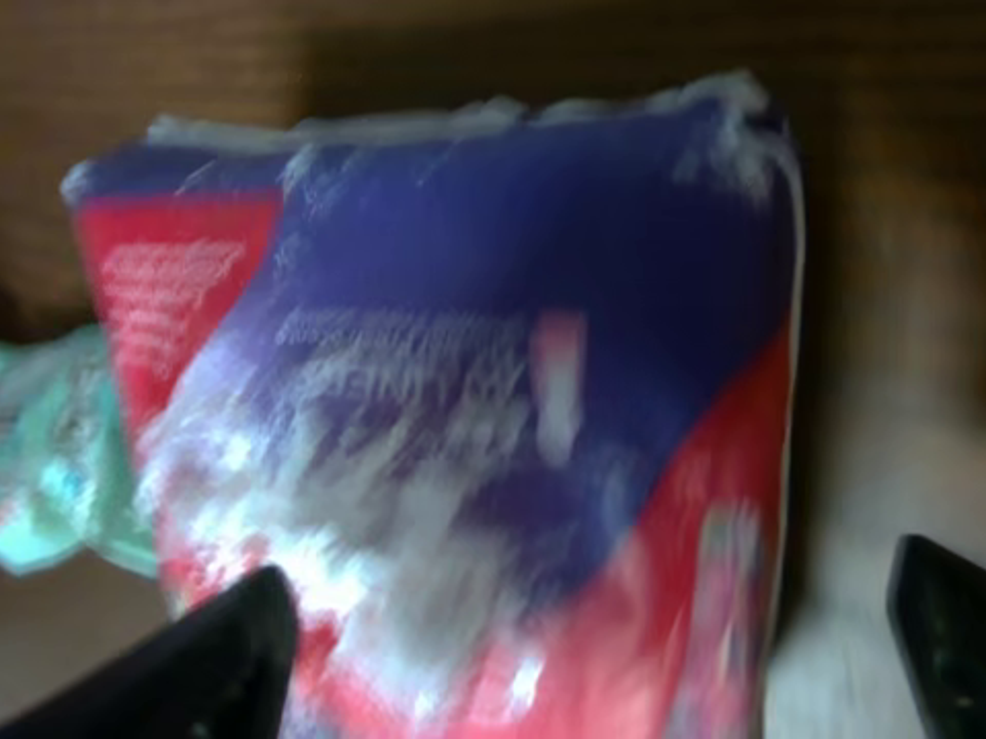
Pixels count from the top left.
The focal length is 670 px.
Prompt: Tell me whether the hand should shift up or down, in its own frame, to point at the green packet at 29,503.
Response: Down.

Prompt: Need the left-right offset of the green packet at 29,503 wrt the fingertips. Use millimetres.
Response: Left by 161 millimetres.

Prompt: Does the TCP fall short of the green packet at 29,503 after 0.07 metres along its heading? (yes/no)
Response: Yes.

